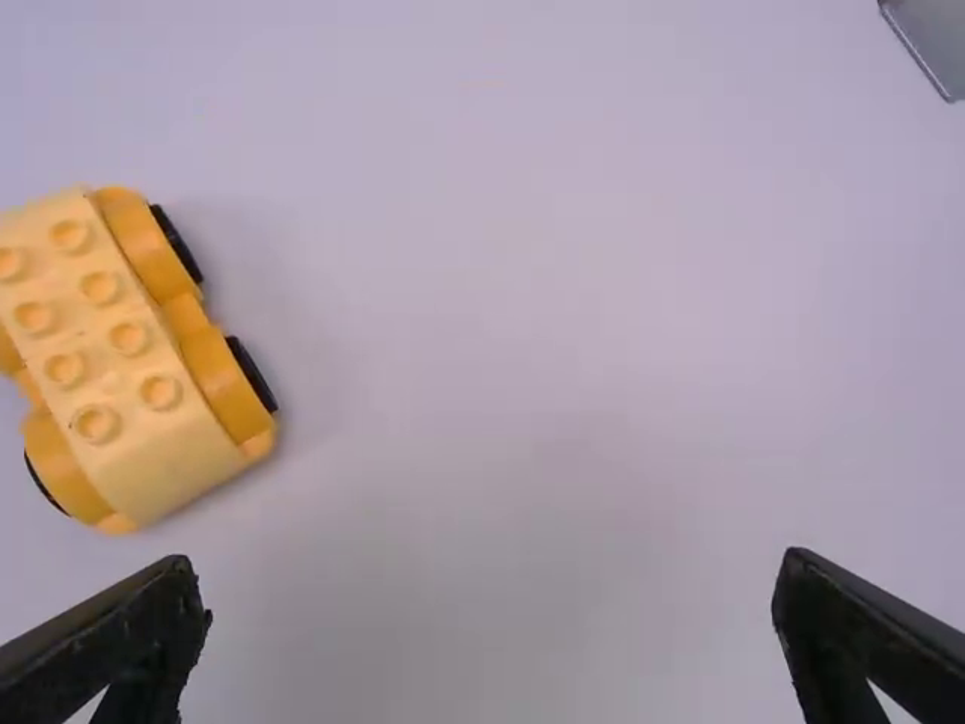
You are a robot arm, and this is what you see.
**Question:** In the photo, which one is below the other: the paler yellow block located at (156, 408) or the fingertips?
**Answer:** the fingertips

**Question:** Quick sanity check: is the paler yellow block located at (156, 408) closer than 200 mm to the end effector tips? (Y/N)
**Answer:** Y

